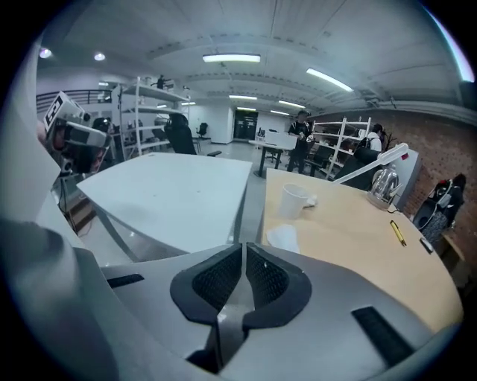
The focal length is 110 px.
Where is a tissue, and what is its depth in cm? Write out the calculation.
Position in the image: (284, 237)
Opposite edges: (266, 232), (297, 239)
Apparent span = sqrt((297 - 266)**2 + (239 - 232)**2) = 32 px
Actual span ~ 6.2 cm
Distance from the camera = focal length * actual span / apparent span = 110 * 6.2 / 32 = 21.3 cm
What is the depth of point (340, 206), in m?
0.346
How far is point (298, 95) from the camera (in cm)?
350.8
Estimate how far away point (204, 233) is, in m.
0.204
